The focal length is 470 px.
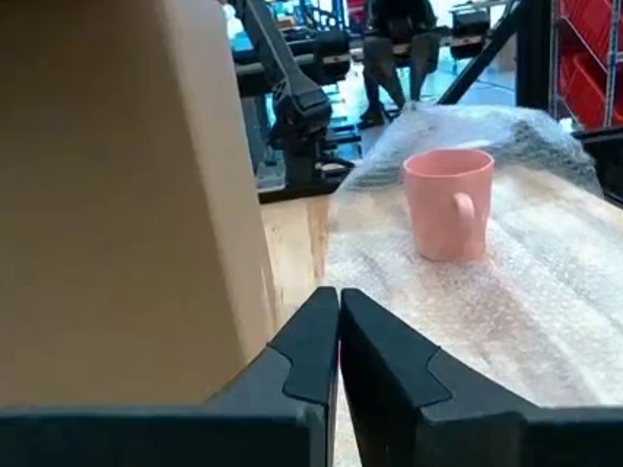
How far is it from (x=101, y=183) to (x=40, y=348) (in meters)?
0.074

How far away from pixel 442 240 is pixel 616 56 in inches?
35.84

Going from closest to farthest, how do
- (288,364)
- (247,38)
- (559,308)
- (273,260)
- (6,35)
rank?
(288,364), (6,35), (559,308), (273,260), (247,38)

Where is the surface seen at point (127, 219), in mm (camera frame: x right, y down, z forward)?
(-71, -5, 179)

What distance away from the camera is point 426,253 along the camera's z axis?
463 millimetres

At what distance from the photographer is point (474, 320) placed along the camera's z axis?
367 mm

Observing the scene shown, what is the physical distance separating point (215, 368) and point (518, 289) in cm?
28.6

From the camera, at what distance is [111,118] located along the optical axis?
0.166 meters

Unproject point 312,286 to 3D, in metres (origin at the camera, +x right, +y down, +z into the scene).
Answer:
(0.001, 0.050, 0.445)

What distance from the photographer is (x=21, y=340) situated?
186mm

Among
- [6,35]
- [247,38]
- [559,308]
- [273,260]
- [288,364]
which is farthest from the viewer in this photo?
[247,38]

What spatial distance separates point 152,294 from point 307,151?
517mm

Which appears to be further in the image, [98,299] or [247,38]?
[247,38]

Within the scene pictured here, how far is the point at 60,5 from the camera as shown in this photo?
152mm

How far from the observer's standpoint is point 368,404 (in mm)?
79

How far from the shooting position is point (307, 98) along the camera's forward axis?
644 millimetres

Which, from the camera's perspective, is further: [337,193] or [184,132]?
[337,193]

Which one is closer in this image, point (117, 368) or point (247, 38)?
point (117, 368)

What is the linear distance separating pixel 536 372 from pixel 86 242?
27.9 cm

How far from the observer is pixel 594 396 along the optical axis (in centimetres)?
28.5

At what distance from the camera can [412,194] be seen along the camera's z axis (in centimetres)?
46.0

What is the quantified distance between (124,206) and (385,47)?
16.10 inches

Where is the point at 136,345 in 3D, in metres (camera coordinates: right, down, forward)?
(-0.073, 0.047, 0.195)
